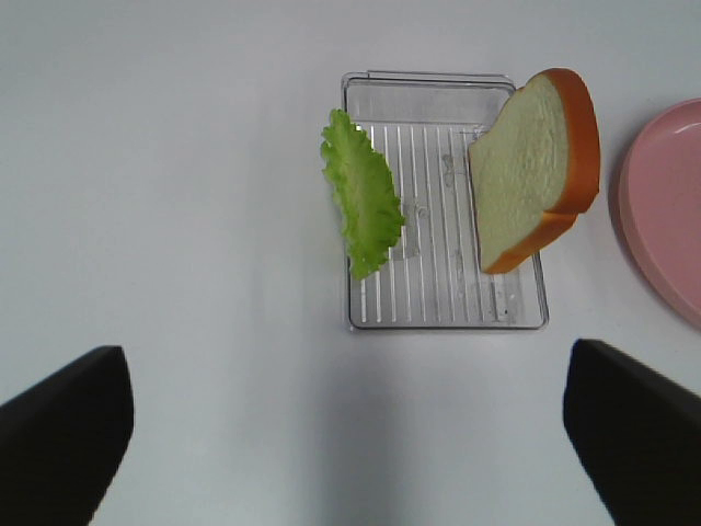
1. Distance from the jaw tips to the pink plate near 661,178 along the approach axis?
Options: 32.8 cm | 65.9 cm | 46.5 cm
32.8 cm
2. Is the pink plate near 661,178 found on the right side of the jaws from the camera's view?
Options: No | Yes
Yes
